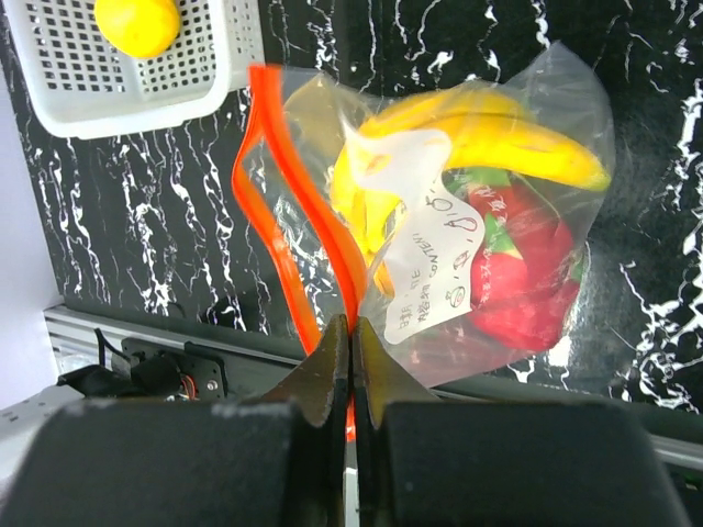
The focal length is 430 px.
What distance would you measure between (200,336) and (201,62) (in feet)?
1.126

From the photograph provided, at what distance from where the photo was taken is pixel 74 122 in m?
0.426

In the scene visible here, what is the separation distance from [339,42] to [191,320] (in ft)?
1.306

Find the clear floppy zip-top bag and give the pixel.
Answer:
(439,220)

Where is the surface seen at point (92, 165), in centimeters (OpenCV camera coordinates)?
(-36.2, -14.2, 58.6)

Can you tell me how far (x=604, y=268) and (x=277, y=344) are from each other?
36.3 cm

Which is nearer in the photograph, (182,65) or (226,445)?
(226,445)

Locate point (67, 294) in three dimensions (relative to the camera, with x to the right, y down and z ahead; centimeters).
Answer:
(-47.6, 4.4, 70.2)

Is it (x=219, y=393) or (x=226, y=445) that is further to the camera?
(x=219, y=393)

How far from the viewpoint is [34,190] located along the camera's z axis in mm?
662

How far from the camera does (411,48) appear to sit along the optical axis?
36.6 centimetres

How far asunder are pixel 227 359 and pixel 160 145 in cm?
28.4

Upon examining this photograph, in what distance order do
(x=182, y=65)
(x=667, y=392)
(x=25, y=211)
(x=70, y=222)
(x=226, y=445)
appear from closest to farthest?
(x=226, y=445) < (x=667, y=392) < (x=182, y=65) < (x=70, y=222) < (x=25, y=211)

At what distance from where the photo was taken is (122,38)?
0.421 m

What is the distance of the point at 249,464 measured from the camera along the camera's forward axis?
0.031 meters

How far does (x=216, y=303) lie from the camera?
55.4 cm

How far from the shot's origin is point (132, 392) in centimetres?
52.1

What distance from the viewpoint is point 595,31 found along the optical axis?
308mm
